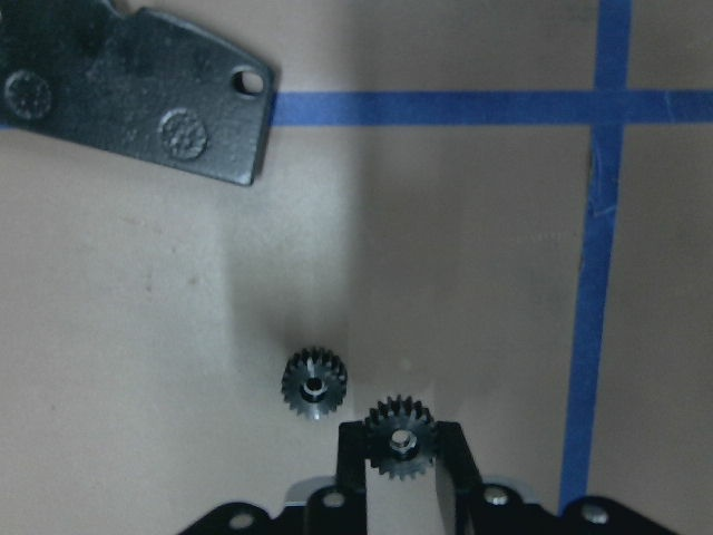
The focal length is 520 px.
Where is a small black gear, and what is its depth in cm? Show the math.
Pixel: (402, 437)
Endpoints: (399, 396), (405, 477)
Apparent size = √((405 - 399)² + (477 - 396)²) = 81 px
Physical size ≈ 2.3 cm
Depth = focal length × physical size / apparent size = 520 × 2.3 / 81 = 14.8 cm
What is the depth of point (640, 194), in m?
0.167
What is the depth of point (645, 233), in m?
0.170
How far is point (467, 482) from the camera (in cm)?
11.8
